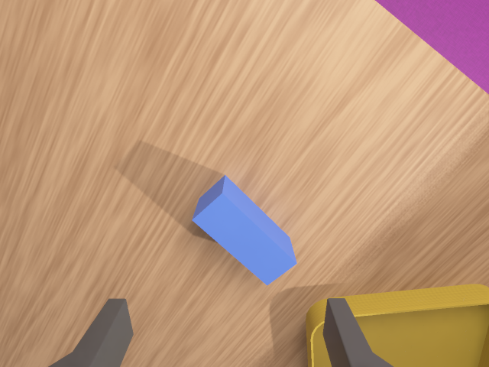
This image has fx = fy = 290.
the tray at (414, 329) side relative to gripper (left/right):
Right.
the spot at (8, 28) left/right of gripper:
Left.
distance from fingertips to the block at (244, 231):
0.113 m.
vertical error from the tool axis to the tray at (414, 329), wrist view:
0.181 m down.
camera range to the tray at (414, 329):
0.343 m.
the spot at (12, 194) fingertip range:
0.262 m.
